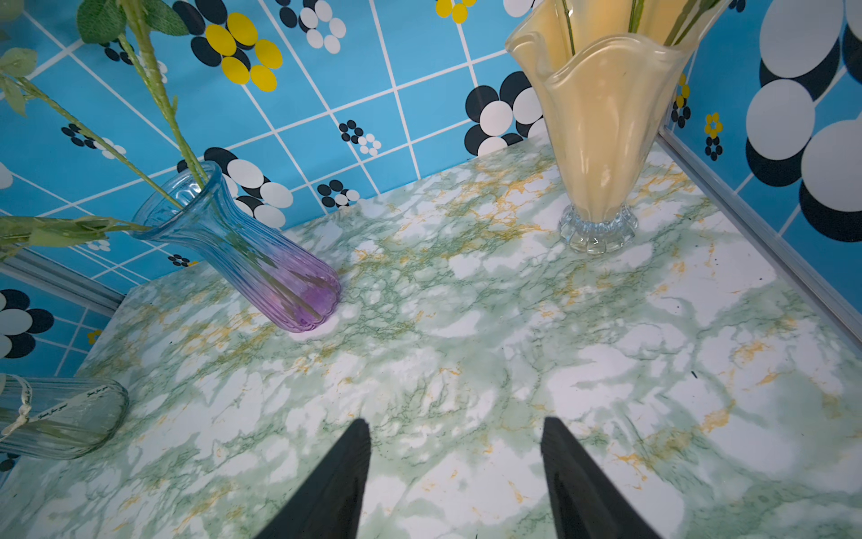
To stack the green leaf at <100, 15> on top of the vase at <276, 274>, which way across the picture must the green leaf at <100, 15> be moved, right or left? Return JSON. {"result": "right"}
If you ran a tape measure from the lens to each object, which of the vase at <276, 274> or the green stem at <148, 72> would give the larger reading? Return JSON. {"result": "the vase"}
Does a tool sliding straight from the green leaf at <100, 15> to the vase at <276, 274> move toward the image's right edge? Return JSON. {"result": "yes"}
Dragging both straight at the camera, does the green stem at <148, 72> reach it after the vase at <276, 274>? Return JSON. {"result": "no"}
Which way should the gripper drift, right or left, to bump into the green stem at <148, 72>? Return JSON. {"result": "left"}
